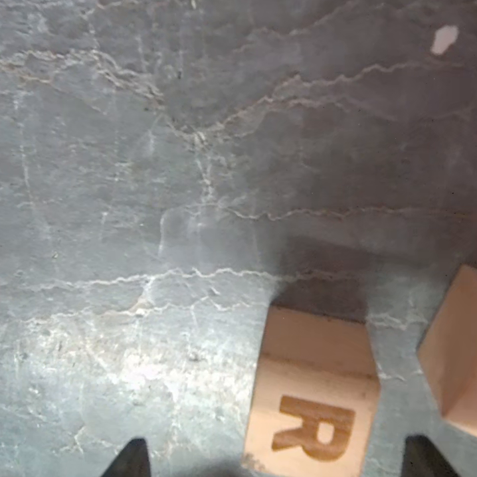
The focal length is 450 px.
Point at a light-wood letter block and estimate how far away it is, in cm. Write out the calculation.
Position in the image: (317, 390)
Endpoints: (254, 387), (375, 412)
Size in the image = √((375 − 254)² + (412 − 387)²) = 124 px
Real size ≈ 3.0 cm
Depth = focal length × real size / size in the image = 450 × 3.0 / 124 = 10.9 cm
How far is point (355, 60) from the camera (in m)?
0.119
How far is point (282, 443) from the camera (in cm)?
11.2
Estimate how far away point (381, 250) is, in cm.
13.0
